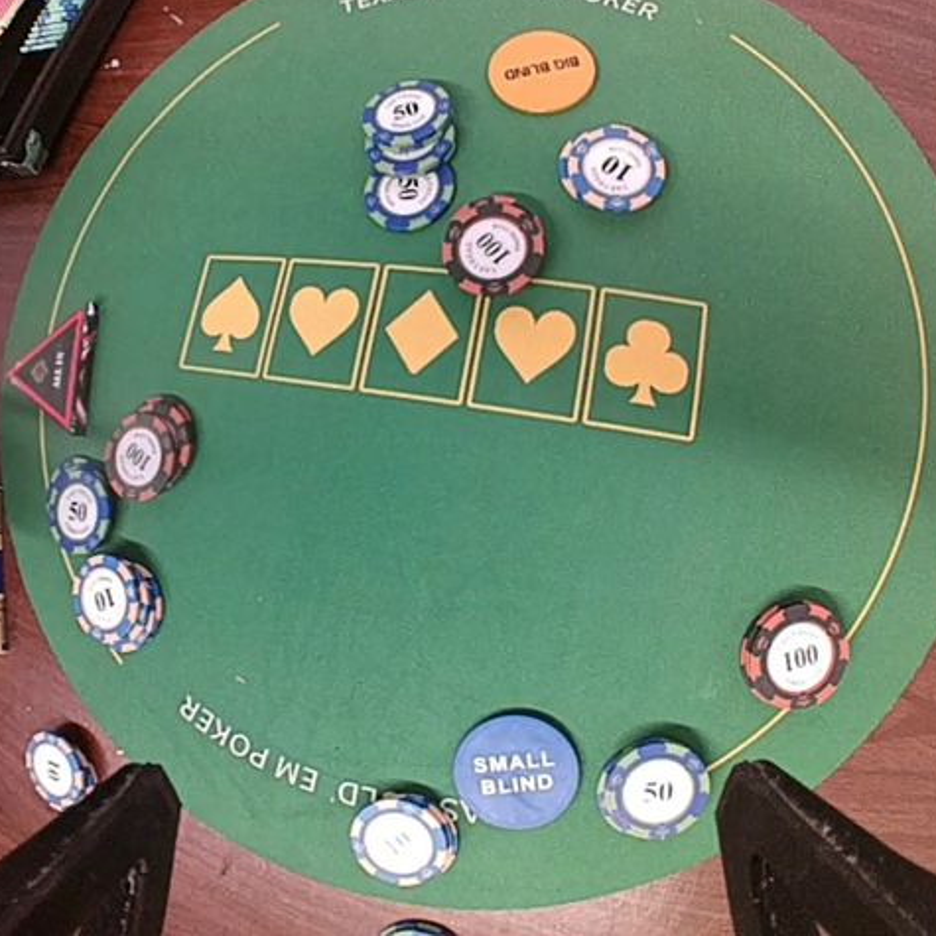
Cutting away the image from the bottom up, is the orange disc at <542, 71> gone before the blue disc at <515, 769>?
no

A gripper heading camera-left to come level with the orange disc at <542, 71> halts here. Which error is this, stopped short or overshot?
overshot

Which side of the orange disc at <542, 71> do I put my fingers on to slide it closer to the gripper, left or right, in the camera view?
right

